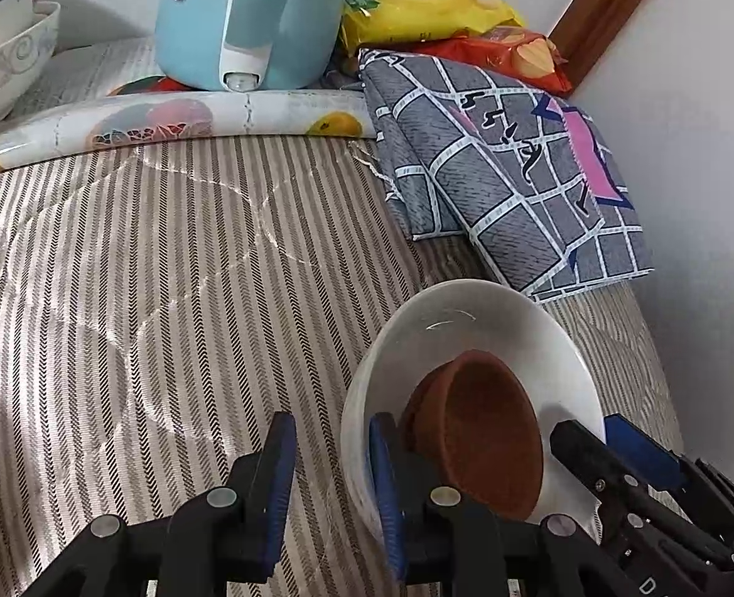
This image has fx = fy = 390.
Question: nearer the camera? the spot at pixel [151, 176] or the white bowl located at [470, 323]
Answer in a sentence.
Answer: The closer one is the white bowl located at [470, 323].

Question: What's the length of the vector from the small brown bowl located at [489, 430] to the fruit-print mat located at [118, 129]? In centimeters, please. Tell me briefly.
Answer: About 25.4 centimeters.

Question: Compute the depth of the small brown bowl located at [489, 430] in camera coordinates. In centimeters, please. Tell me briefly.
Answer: Somewhere near 15.0 centimeters.

